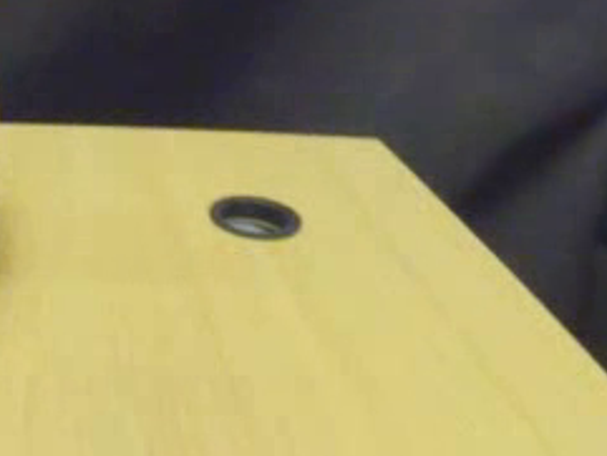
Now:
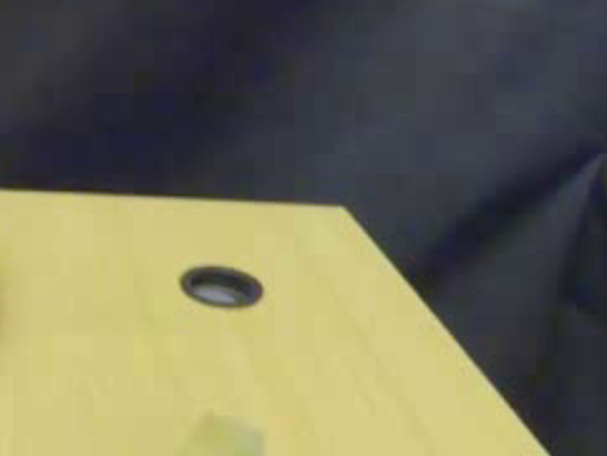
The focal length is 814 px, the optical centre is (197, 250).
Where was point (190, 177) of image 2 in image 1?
[213, 112]
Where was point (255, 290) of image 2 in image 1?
[291, 221]
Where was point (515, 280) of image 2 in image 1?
[553, 221]
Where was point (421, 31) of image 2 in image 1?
out of view
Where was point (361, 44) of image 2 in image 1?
out of view
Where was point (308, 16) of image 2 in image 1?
out of view
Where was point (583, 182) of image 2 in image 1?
out of view
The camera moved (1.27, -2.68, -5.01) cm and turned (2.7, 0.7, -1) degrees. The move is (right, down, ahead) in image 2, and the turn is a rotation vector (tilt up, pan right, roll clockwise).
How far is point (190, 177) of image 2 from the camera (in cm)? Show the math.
Match in image 1: (213, 112)
Lens distortion: too large to triangulate
Depth by eye ≈ 84.5 cm
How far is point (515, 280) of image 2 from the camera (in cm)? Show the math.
Match in image 1: (553, 221)
Lens distortion: too large to triangulate
Depth by eye ≈ 92.0 cm
